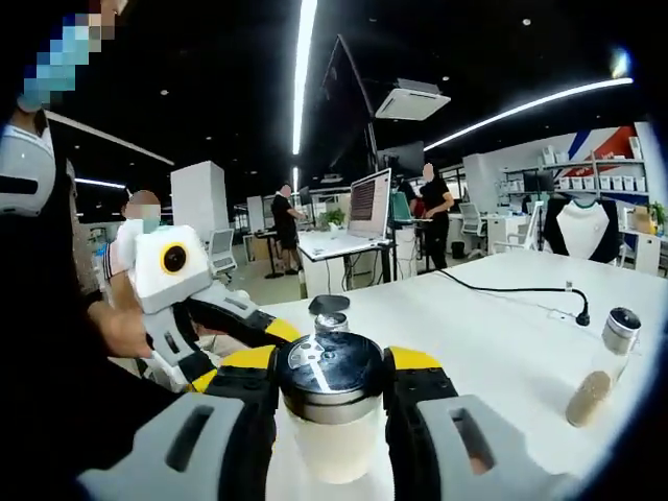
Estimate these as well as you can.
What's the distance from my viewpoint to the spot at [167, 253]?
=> 0.14 meters
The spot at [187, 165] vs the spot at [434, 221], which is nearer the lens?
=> the spot at [434, 221]
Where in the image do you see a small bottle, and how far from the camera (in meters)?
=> [331, 321], 0.27 meters
